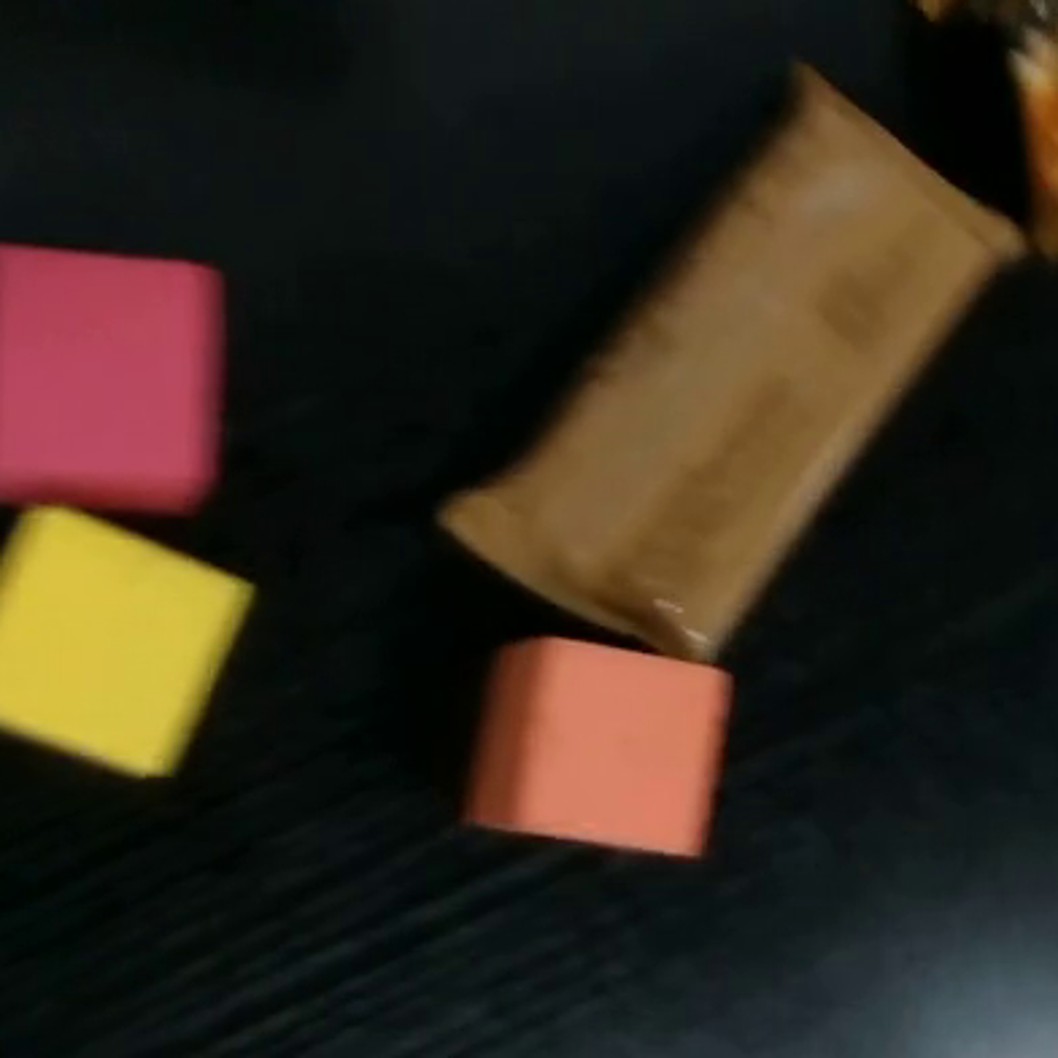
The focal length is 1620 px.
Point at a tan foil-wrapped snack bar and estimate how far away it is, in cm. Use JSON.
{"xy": [705, 433], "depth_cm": 32.5}
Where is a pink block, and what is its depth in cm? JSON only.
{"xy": [93, 352], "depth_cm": 29.7}
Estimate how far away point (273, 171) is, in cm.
32.3
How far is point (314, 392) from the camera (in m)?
0.331
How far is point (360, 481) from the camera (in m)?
0.334
